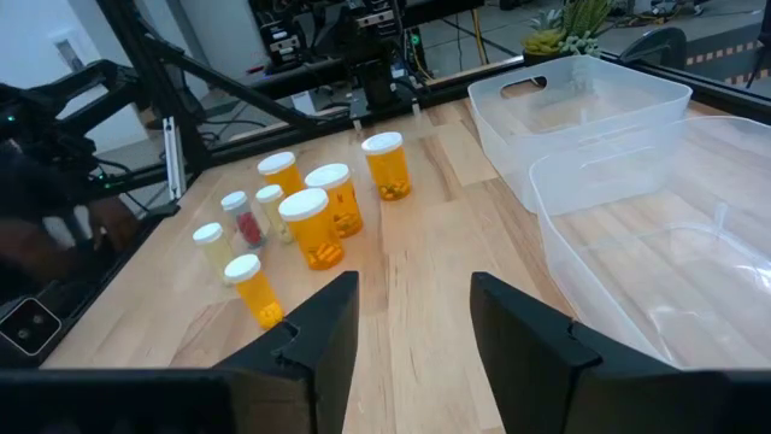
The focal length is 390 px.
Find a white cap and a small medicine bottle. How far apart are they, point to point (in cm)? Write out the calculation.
White cap: at (306, 203), depth ~ 35.0 cm
Small medicine bottle: at (330, 176), depth ~ 38.5 cm
Gap in the image plane ~ 3.2 cm
Depth gap = 38.5 - 35.0 = 3.5 cm
Distance = sqrt(gap in the image plane**2 + depth gap**2) = sqrt(3.2**2 + 3.5**2) = 4.7 cm
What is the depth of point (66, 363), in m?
0.351
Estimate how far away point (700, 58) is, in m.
2.635
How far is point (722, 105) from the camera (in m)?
0.422
